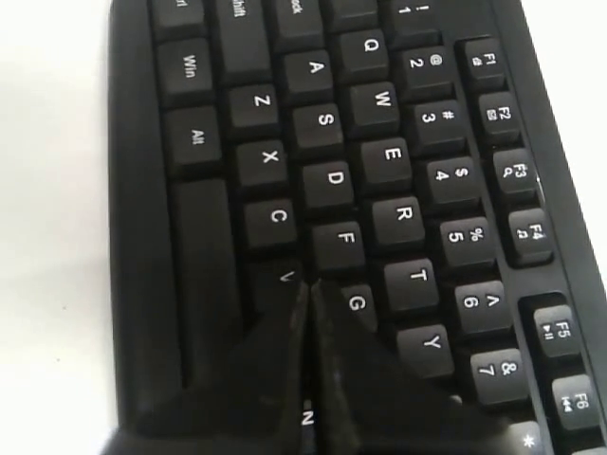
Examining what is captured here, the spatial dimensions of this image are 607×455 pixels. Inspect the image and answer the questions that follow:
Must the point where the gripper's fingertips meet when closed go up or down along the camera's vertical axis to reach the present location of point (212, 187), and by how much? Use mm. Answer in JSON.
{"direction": "up", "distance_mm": 40}

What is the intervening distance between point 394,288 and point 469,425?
0.083m

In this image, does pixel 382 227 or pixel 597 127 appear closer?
pixel 382 227

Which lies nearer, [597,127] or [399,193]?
[399,193]

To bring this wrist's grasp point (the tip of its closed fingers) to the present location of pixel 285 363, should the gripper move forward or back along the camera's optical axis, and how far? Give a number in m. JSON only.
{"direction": "back", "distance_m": 0.043}

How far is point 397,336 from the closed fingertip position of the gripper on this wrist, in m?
0.029

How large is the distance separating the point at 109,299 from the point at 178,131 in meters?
0.059

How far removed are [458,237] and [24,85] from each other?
0.519ft

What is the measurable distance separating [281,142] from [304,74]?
2.5cm

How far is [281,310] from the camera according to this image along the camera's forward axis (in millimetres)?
98

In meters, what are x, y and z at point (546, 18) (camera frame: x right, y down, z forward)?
(0.091, -0.071, 0.176)

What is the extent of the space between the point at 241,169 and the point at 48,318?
0.260 ft

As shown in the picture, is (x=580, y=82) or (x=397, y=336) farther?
(x=580, y=82)

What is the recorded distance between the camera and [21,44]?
0.173 meters

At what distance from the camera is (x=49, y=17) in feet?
0.574

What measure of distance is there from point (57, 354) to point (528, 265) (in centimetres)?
14.9

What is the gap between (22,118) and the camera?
0.547 feet

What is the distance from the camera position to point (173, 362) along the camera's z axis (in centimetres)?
13.4

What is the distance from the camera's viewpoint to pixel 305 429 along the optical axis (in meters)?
0.128

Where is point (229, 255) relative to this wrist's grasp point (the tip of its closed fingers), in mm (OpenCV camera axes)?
(-23, -20, 18)

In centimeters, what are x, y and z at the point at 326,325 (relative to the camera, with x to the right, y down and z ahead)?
(0.5, 2.3, 9.1)

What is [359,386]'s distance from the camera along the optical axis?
0.068 meters

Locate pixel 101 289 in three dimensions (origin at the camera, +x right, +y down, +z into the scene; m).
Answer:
(-0.066, 0.027, 0.154)

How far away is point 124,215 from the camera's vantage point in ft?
0.479

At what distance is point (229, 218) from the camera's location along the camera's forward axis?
0.462 ft
